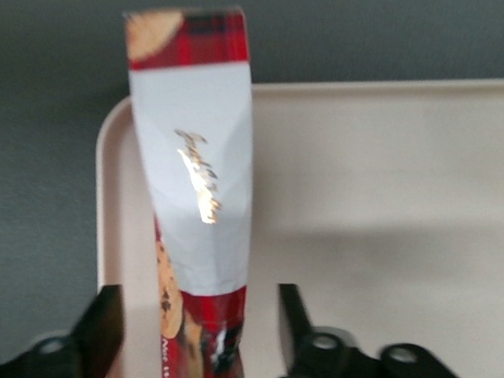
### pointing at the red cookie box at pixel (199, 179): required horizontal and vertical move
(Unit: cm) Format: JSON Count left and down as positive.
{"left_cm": -0.4, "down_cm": -5.3}

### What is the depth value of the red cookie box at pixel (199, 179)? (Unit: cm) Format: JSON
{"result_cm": 12.6}

